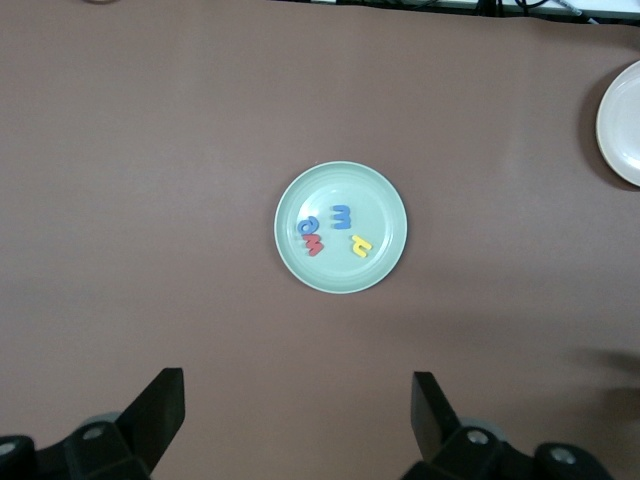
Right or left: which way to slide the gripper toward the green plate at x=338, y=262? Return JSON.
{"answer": "right"}

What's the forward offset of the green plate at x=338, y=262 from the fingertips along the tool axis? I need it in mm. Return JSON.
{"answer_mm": 446}

